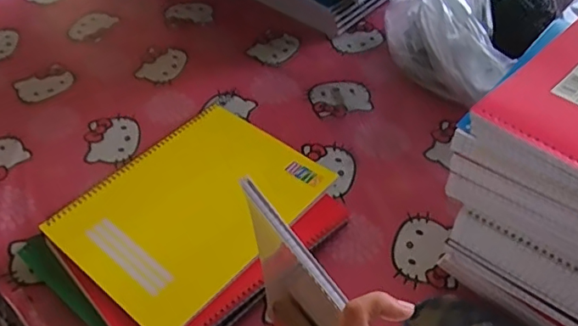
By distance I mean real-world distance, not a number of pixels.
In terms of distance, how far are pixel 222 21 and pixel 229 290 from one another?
0.507m

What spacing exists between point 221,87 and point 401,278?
378 mm

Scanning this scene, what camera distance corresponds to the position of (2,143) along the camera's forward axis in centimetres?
69.7

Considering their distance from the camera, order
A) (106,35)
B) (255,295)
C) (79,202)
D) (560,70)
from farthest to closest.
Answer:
(106,35)
(79,202)
(255,295)
(560,70)

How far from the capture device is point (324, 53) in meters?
0.789

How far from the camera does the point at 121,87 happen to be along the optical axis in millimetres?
757

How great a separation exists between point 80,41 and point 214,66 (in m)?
0.226

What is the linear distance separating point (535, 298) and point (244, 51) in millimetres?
535

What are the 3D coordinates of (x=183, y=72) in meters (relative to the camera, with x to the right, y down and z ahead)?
(-0.153, -0.131, 0.782)

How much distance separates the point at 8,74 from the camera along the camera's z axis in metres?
0.802

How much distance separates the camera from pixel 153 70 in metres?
0.778

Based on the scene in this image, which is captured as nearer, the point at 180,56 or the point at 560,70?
the point at 560,70

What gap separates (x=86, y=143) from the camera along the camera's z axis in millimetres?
688

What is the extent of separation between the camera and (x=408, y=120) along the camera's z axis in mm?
672

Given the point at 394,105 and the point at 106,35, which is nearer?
the point at 394,105

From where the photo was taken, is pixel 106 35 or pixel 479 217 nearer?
pixel 479 217

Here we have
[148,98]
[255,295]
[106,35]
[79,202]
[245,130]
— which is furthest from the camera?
[106,35]

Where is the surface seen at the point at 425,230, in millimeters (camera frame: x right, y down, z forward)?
(147, 73, 563)

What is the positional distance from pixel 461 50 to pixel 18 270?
0.540 meters

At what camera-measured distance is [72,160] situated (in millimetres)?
671

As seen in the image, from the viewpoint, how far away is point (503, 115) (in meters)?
0.393

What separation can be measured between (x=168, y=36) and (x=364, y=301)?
661 mm

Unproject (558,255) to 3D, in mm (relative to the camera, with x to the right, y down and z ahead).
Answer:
(209, 72, 401)
